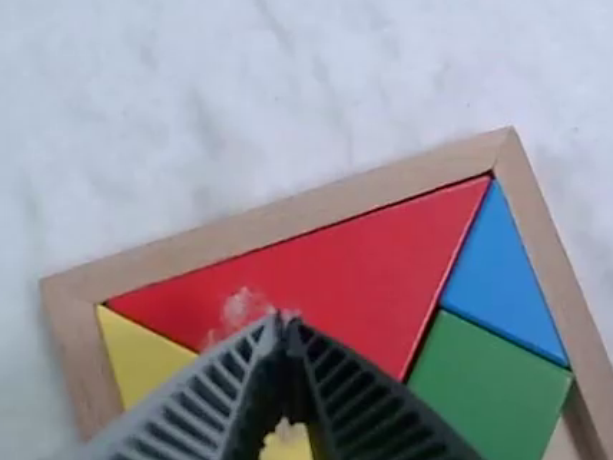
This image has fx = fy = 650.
Comparing the tray at (x=294, y=212) and the point at (x=314, y=343), the smaller distance from the camera belongs to the point at (x=314, y=343).
The red triangle at (x=350, y=267) has a depth from the camera of 14.5cm.
From where the picture was taken, the point at (x=37, y=102) is about 15.6cm away.
The z-distance from the camera to the point at (x=431, y=366) is 14.2cm.
